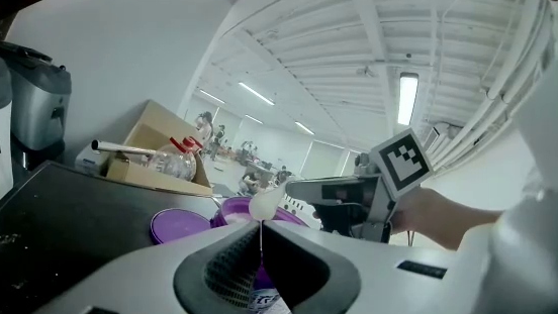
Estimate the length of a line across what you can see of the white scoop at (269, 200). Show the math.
Physical size ≈ 4.1 cm
Edges: (256, 194), (278, 204)
Apparent size = √((278 − 256)² + (204 − 194)²) = 24 px
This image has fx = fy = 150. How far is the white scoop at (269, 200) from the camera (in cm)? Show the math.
Distance from the camera = focal length × physical size / apparent size = 150 × 4.1 / 24 = 25.6 cm
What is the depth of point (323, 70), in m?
2.233
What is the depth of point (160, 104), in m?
1.111
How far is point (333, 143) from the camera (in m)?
4.722
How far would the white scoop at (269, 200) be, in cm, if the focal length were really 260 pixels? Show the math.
Distance from the camera = focal length × physical size / apparent size = 260 × 4.1 / 24 = 44.4 cm
